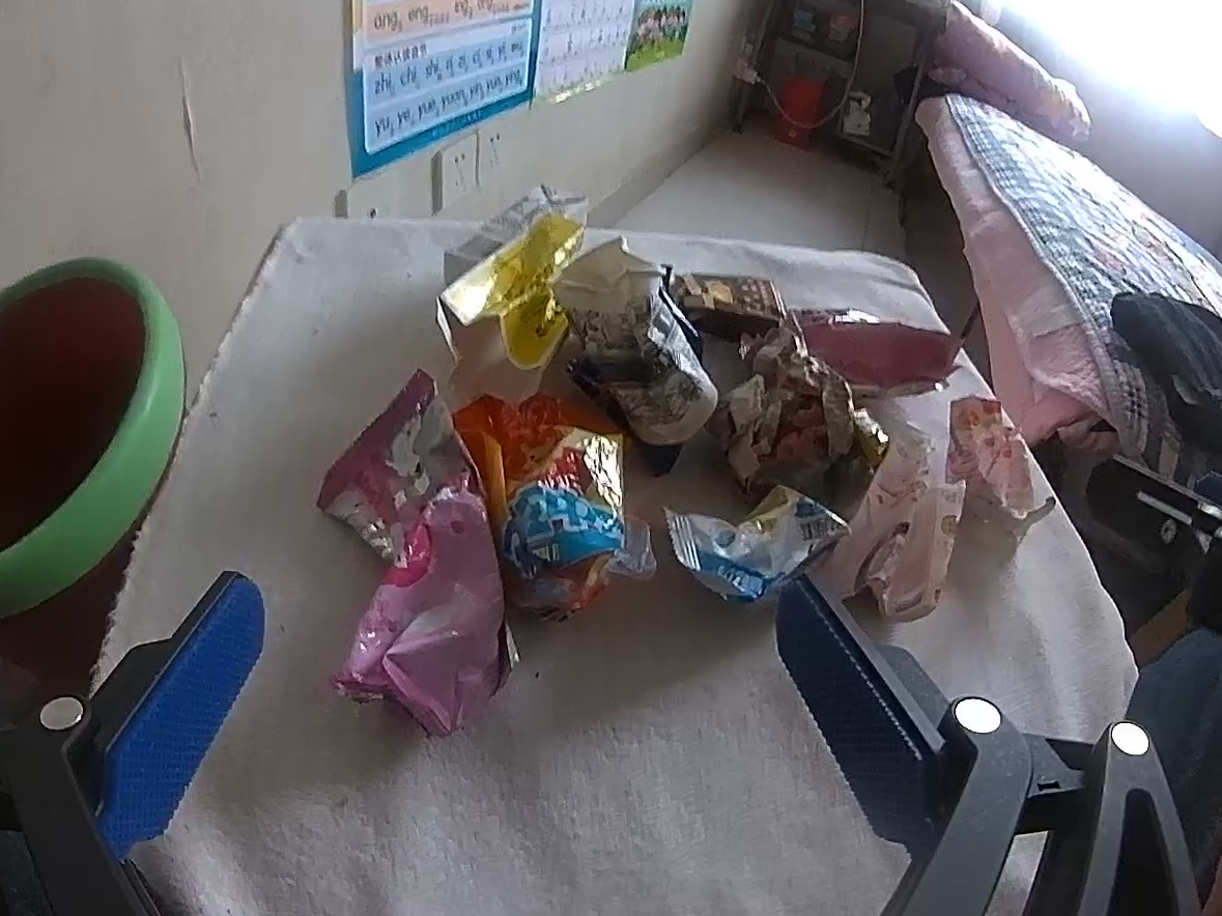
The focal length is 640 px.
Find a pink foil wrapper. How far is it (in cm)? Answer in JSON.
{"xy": [430, 645], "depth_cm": 19.7}
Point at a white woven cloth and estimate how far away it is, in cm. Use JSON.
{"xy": [644, 850], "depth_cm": 18.2}
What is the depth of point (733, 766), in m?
0.206
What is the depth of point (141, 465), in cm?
25.2
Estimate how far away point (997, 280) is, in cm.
64.2
